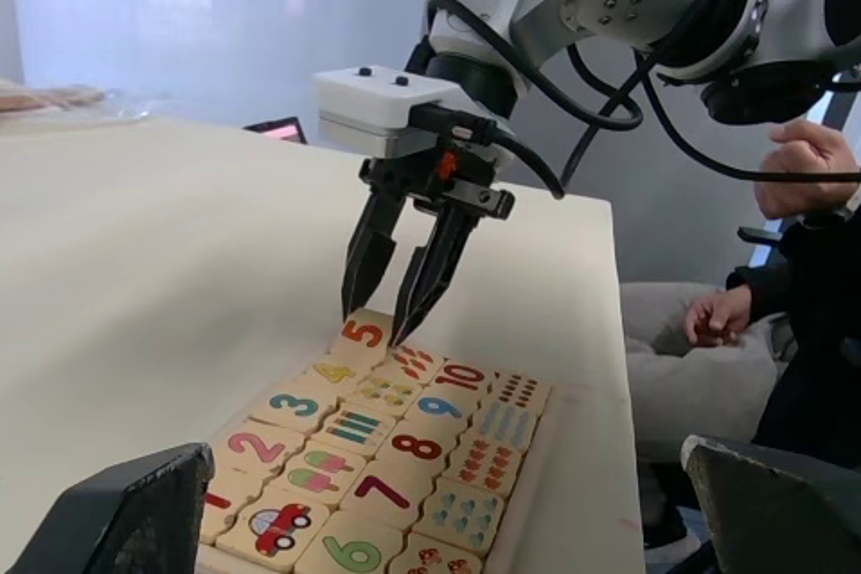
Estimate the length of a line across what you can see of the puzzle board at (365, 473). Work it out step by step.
Physical size ≈ 12.5 cm
Endpoints: (236, 422), (520, 535)
Size in the image = √((520 - 236)² + (535 - 422)²) = 306 px
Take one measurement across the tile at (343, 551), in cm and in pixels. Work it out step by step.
Physical size ≈ 2.7 cm
Endpoints: (314, 539), (385, 569)
Size in the image = √((385 - 314)² + (569 - 539)²) = 77 px
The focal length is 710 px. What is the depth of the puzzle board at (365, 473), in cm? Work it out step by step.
Distance from the camera = focal length × physical size / size in the image = 710 × 12.5 / 306 = 29.0 cm
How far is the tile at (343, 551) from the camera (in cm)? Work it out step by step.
Distance from the camera = focal length × physical size / size in the image = 710 × 2.7 / 77 = 24.9 cm
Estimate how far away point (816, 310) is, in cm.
90.2
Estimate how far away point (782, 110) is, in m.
0.394
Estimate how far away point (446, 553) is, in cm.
24.7
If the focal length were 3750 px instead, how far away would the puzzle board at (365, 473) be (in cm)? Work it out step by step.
Distance from the camera = focal length × physical size / size in the image = 3750 × 12.5 / 306 = 153.2 cm
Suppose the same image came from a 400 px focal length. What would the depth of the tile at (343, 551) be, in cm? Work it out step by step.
Distance from the camera = focal length × physical size / size in the image = 400 × 2.7 / 77 = 14.0 cm
